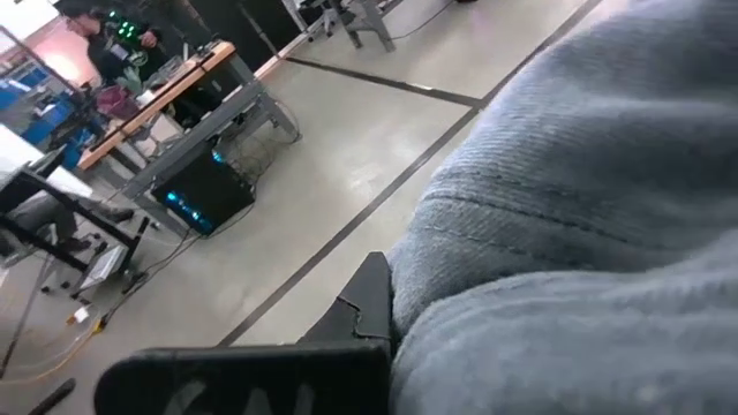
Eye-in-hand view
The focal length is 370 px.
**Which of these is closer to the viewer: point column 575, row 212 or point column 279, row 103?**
Point column 575, row 212.

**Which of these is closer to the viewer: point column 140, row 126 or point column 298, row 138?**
Point column 140, row 126.

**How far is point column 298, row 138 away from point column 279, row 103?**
0.97 m.

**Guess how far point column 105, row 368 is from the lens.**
2.28 m.

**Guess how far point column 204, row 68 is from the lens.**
2.42 m.

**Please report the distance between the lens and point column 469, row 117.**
2.15 m.

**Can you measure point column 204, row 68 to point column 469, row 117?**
1.72 m.

